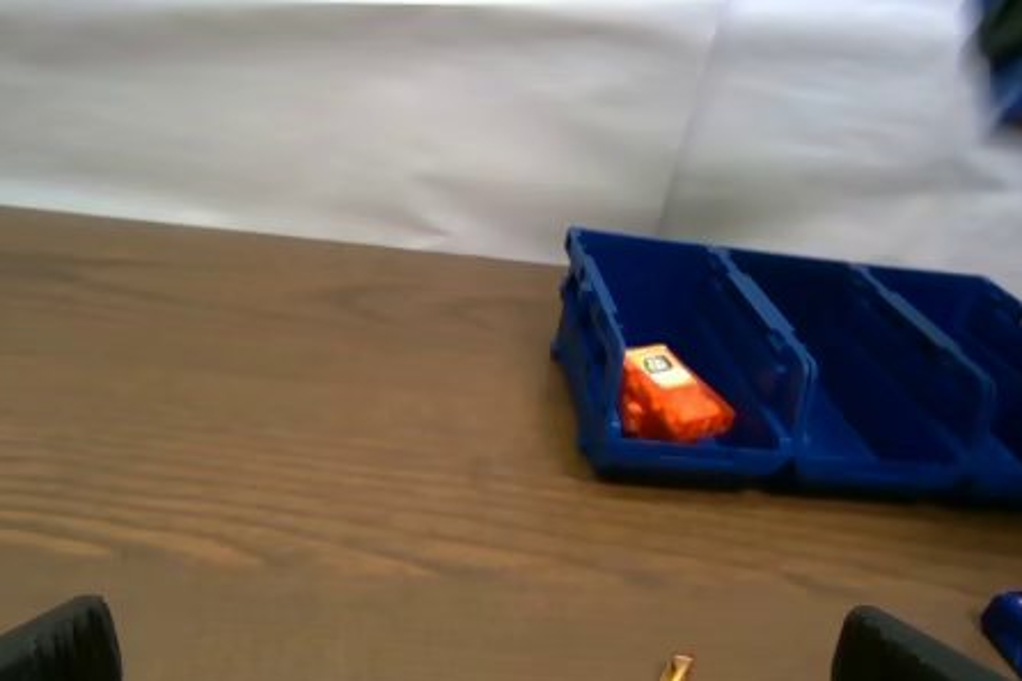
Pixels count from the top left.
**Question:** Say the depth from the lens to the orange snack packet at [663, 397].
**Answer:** 39.0 centimetres.

